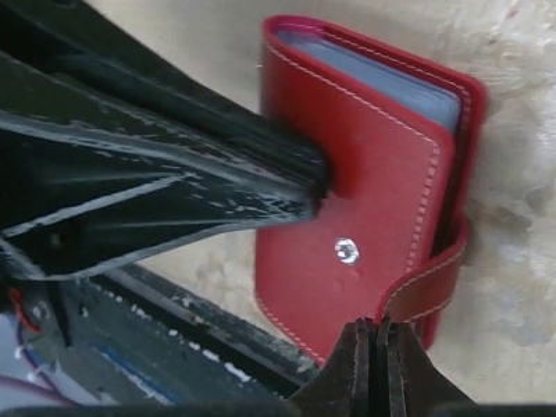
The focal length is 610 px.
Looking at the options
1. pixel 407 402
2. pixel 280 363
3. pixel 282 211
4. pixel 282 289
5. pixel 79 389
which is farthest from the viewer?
pixel 79 389

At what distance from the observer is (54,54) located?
6.03 inches

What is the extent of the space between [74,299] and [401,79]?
14.53 inches

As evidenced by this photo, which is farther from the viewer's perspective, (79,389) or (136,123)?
(79,389)

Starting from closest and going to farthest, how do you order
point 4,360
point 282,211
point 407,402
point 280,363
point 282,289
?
point 407,402, point 282,211, point 282,289, point 280,363, point 4,360

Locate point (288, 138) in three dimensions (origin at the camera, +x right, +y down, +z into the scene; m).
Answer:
(0.003, -0.019, 0.166)

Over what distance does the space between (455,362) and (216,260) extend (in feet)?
0.439

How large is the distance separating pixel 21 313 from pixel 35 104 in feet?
1.438

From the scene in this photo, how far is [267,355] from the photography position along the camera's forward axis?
0.305 meters

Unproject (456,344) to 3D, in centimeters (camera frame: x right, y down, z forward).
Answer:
(6.2, 4.7, 20.2)

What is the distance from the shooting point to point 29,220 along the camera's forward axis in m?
0.168

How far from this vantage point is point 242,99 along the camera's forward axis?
9.24 inches

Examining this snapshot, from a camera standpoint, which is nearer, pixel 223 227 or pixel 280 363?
pixel 223 227

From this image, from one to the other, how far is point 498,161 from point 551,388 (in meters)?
0.076

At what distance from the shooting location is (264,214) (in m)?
0.170

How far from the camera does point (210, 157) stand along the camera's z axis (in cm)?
15.5

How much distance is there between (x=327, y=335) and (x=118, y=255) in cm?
7.1

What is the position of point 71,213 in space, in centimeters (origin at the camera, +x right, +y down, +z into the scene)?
(-5.2, 0.1, 16.7)

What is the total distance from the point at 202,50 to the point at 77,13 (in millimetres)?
88

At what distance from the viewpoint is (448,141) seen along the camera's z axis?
142 mm

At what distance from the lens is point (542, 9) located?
13.4 cm

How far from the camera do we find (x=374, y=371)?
10.6 centimetres

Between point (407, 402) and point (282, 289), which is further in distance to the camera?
point (282, 289)
